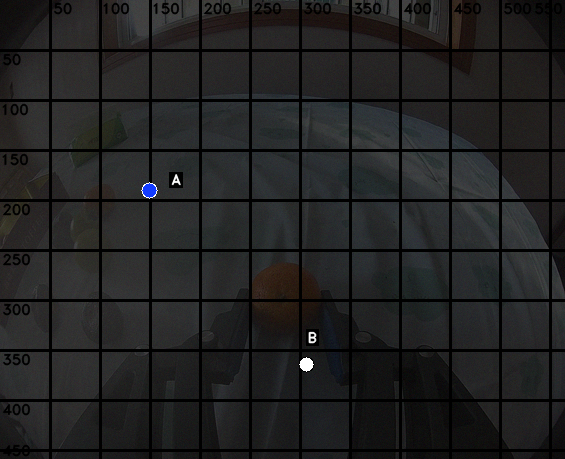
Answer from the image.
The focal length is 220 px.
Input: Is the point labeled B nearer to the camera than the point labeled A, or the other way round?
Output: The point labeled B.
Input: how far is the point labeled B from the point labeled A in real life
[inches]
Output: 8.7 inches.
